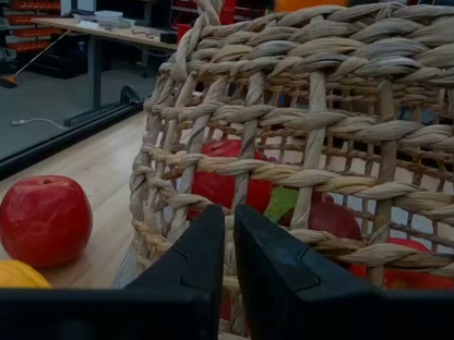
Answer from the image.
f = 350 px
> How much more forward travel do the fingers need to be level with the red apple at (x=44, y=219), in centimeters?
17.0 centimeters
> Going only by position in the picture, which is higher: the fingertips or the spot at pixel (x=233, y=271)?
the fingertips
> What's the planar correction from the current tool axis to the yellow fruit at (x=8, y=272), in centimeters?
left: 12.6 centimeters and down: 7.9 centimeters
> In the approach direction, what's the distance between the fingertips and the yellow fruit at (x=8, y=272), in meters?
0.078 meters
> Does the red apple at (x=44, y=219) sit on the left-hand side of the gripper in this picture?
yes
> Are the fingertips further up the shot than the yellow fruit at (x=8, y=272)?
yes
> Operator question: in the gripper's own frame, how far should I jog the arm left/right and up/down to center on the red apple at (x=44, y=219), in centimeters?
left: 14.5 centimeters and down: 9.5 centimeters
